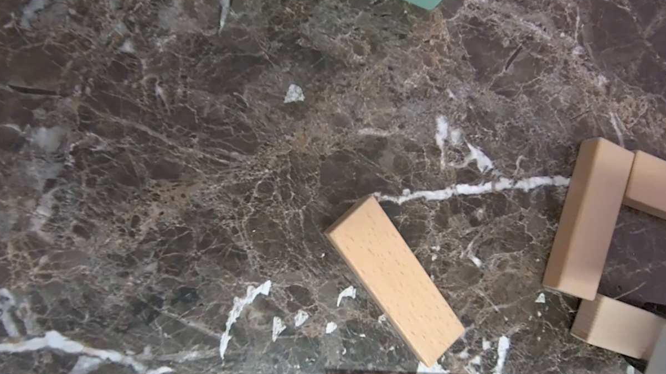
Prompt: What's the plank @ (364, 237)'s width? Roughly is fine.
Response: Approx. 3 centimeters

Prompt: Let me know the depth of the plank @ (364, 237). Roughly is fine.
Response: Approx. 19 centimeters

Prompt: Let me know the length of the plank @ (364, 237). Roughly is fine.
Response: Approx. 9 centimeters

